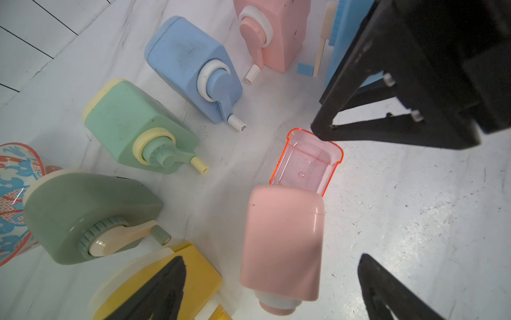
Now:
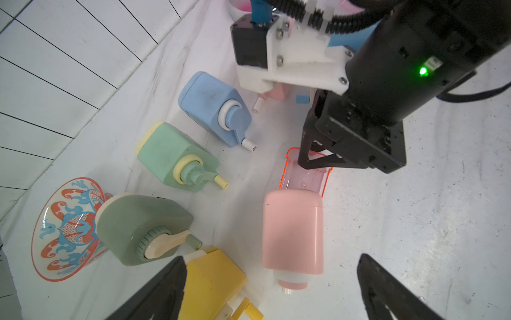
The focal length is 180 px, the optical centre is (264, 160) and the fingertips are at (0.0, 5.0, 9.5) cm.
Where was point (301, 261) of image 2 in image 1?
[291, 283]
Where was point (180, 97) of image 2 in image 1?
[147, 48]
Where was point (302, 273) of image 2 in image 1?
[291, 297]
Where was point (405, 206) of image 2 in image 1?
[414, 214]
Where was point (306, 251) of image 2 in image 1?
[299, 271]
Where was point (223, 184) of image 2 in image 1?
[201, 168]
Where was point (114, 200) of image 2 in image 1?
[49, 179]
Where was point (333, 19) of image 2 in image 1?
out of view
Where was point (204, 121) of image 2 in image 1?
[178, 84]
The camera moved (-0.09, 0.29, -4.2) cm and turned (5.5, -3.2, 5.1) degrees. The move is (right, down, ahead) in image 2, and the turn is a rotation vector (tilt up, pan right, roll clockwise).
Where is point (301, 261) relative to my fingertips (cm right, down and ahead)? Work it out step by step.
Match in image 1: (291, 283)
Lens distortion: small
Without the rotation = (291, 283) rotated by (-5.5, 3.2, -5.1) degrees = (316, 308)
Shift in y = 308 - 261 = 47 px
Pixels from centre = 308 - 160 = 148 px
Depth = (focal length · move down - pixels from centre · move ahead) / shift = (180 · 0.29 - 148 · (-4.2)) / 47 = (52.2 - (-621.6)) / 47 = 673.8 / 47 = 14.3 cm
Right of the camera ≈ 3.0 cm
Down from the camera ≈ 7.5 cm
Offset = (right, down, depth) - fingertips = (3.0, 7.5, 14.3) - (0.0, 5.0, 9.5) = (3.0, 2.5, 4.8) cm
Between the fingers? no
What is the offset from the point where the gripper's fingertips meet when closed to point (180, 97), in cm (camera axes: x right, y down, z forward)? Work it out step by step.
Match in image 1: (147, 48)
Lens distortion: small
Without the rotation = (147, 48) rotated by (-5.5, 3.2, -5.1) degrees = (158, 83)
Shift in x = 158 - 180 = -22 px
Pixels from centre = 158 - 264 = -106 px
Depth = (focal length · move right - pixels from centre · move ahead) / shift = (180 · (-0.09) - (-106) · (-4.2)) / (-22) = (-16.2 - 445.2) / (-22) = -461.4 / (-22) = 21.0 cm
Right of the camera ≈ -9.8 cm
Down from the camera ≈ -6.9 cm
Offset = (right, down, depth) - fingertips = (-9.8, -6.9, 21.0) - (0.0, 5.0, 9.5) = (-9.8, -11.9, 11.5) cm
Between the fingers? no
